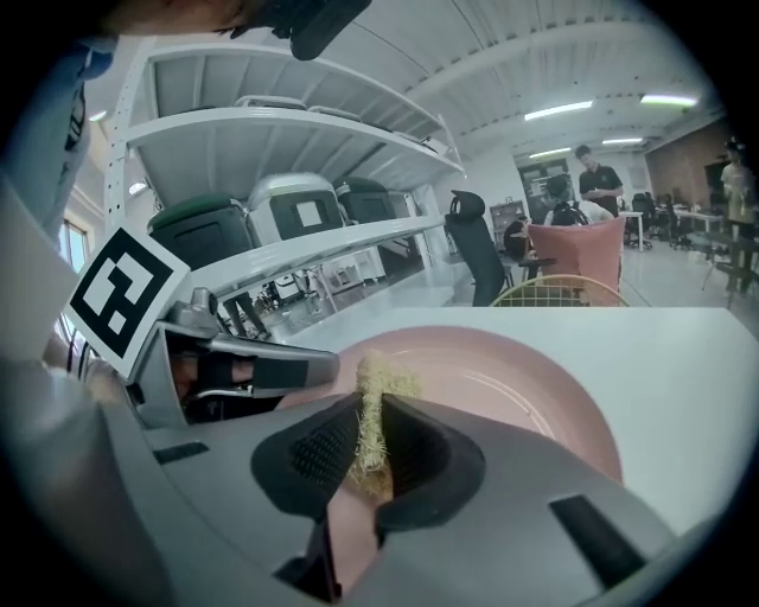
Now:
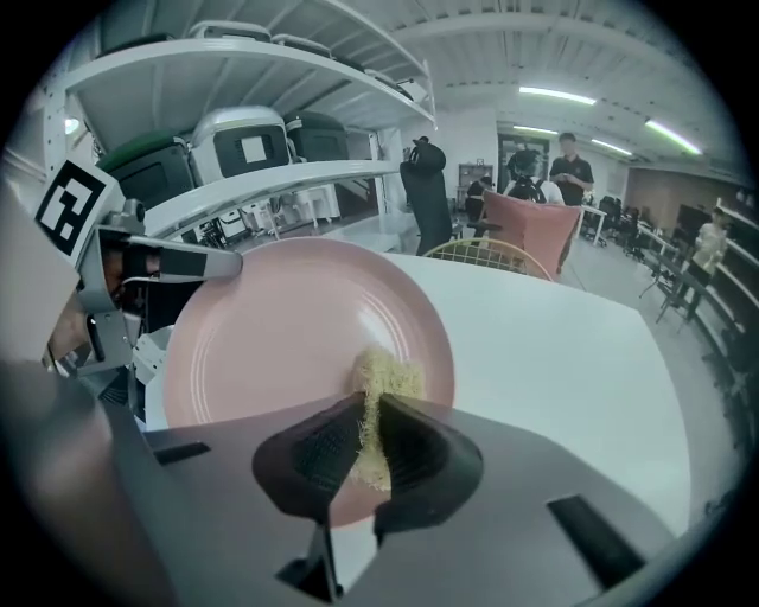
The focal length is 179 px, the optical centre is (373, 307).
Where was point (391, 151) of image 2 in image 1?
[428, 207]
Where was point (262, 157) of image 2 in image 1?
[318, 221]
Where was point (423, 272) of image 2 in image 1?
[510, 324]
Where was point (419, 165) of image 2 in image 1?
[461, 214]
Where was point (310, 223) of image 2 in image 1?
[359, 284]
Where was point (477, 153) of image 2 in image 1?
[504, 192]
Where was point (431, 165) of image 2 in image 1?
[472, 212]
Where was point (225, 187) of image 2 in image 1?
[283, 250]
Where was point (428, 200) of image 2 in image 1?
[476, 247]
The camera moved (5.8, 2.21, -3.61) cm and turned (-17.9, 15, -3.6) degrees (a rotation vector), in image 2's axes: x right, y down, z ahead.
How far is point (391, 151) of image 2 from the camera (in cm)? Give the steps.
Same point in image 1: (428, 207)
Lens distortion: too large to triangulate
Depth ≈ 139.6 cm
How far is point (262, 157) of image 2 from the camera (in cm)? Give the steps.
Same point in image 1: (318, 221)
Lens distortion: too large to triangulate
Depth ≈ 40.3 cm
